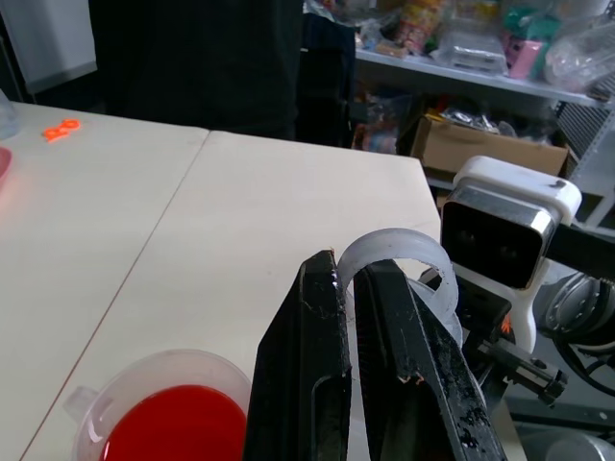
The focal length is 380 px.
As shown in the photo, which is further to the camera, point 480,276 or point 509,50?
point 509,50

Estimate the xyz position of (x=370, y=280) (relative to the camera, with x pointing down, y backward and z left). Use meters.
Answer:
(0.010, -0.078, -0.013)

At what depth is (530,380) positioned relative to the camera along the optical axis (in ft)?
0.549

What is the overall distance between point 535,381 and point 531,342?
0.019m

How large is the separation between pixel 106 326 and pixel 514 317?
1.169 feet

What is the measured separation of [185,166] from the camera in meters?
0.615

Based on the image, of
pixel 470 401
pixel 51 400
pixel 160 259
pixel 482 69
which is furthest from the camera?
pixel 482 69

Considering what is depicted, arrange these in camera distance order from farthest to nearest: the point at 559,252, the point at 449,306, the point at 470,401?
the point at 559,252 → the point at 449,306 → the point at 470,401

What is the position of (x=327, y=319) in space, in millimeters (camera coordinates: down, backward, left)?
(16, -68, -3)

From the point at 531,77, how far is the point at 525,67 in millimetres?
53

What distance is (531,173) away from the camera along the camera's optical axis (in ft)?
0.496

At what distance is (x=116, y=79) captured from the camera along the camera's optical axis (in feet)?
2.581

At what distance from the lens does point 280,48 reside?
0.739 meters

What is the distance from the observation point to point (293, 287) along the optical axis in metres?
0.079

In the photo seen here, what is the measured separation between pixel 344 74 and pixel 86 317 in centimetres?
83.5

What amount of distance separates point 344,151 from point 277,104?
0.566 feet

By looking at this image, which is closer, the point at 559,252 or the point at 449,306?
the point at 449,306

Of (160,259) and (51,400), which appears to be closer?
(51,400)

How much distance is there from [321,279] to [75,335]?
369 mm

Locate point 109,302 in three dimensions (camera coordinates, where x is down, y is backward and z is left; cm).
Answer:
(7.4, -39.1, 20.6)

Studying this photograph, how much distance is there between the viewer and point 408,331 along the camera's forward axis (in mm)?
66

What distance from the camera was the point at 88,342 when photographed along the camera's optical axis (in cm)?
35.4

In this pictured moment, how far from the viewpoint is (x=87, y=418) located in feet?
0.665
